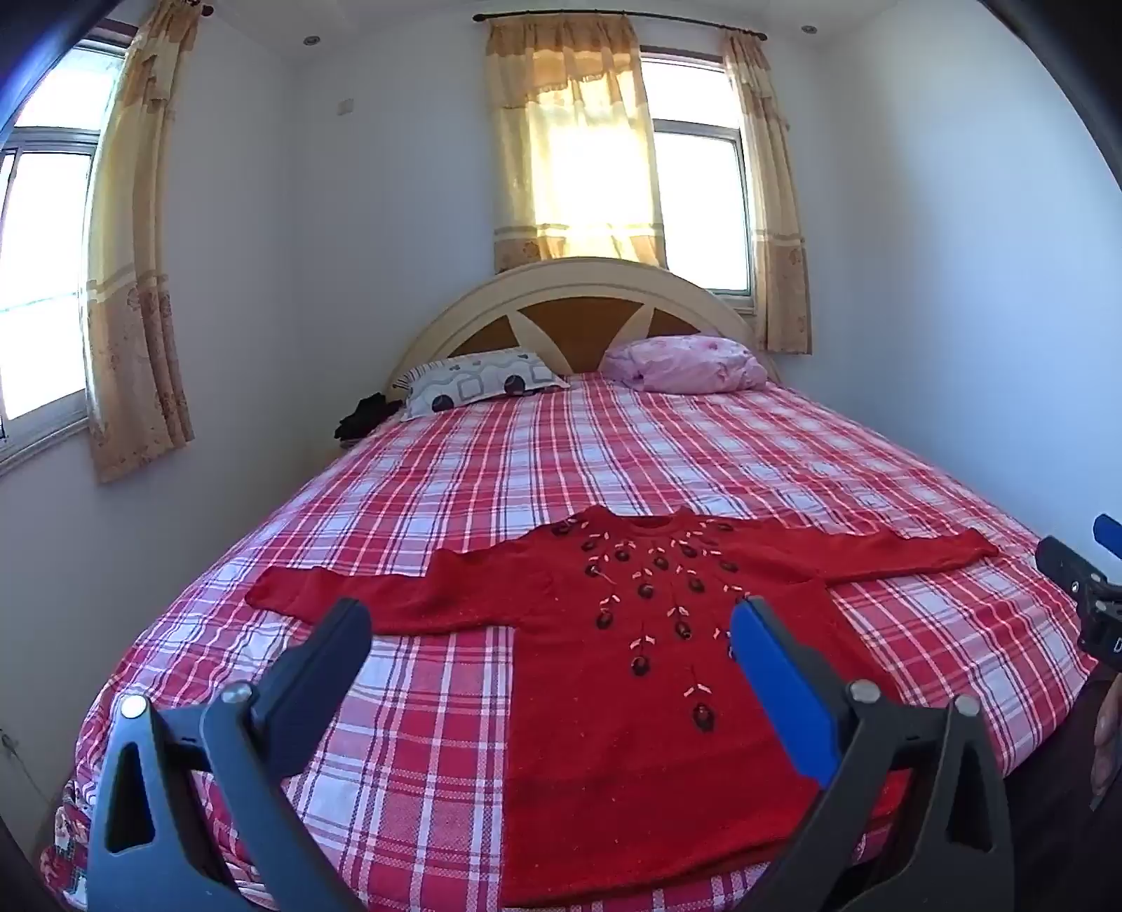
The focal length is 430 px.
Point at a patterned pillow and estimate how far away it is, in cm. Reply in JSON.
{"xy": [446, 384], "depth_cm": 150.1}
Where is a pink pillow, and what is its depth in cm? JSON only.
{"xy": [691, 365], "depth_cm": 149.4}
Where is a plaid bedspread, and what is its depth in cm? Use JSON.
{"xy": [399, 796], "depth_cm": 26.2}
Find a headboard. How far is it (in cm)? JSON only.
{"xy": [570, 309], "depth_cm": 185.4}
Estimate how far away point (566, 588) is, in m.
0.511
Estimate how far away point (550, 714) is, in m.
0.340
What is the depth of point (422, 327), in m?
1.951
